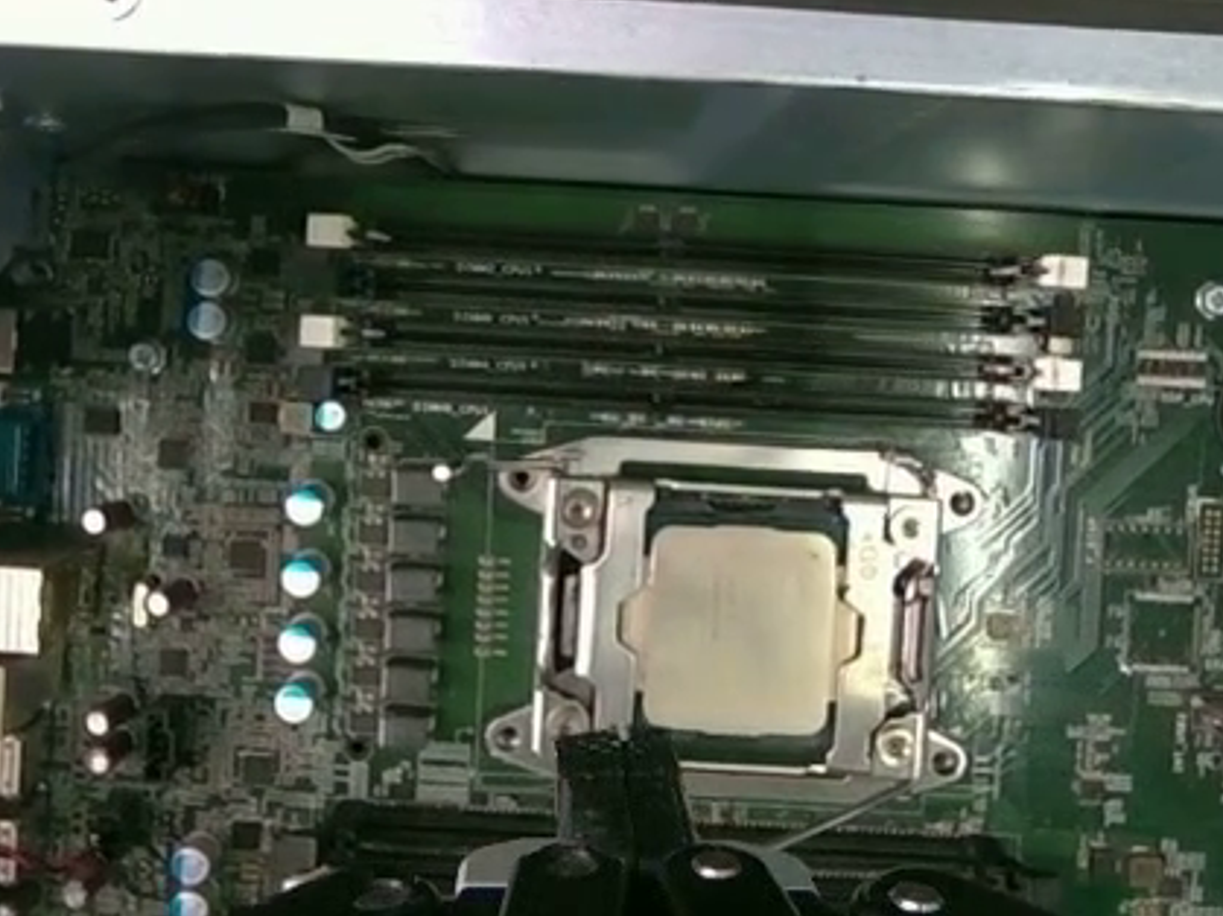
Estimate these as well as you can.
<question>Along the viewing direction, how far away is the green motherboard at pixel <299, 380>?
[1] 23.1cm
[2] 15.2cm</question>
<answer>1</answer>
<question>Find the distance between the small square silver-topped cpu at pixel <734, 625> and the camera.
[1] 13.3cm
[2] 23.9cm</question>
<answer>2</answer>
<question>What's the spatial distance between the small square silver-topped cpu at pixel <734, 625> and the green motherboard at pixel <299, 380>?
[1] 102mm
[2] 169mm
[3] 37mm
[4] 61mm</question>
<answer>1</answer>
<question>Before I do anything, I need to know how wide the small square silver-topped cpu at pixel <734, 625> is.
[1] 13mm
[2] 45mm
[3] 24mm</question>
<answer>2</answer>
